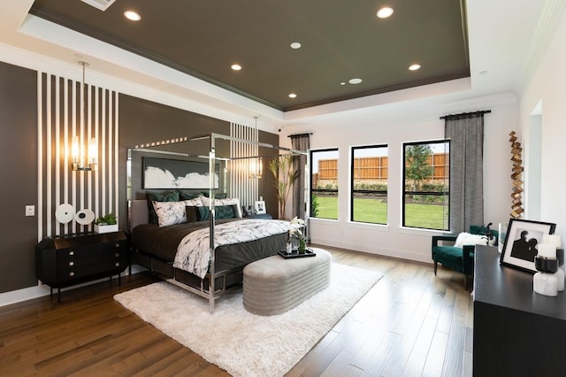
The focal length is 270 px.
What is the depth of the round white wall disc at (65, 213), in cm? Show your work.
Edge pixels: (65, 203), (65, 224)
Physical size ≈ 28.1 cm
Size in pixels = 224 − 203 = 21 px
Distance = focal length × physical size ÷ size in pixels = 270 × 28.1 ÷ 21 = 361.3 cm
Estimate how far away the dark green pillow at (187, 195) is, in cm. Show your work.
Edge pixels: (179, 194), (199, 194)
Physical size ≈ 36.8 cm
Size in pixels = 199 − 179 = 20 px
Distance = focal length × physical size ÷ size in pixels = 270 × 36.8 ÷ 20 = 496.8 cm
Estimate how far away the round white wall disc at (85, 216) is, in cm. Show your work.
Edge pixels: (74, 216), (94, 216)
Physical size ≈ 28.7 cm
Size in pixels = 94 − 74 = 20 px
Distance = focal length × physical size ÷ size in pixels = 270 × 28.7 ÷ 20 = 387.4 cm
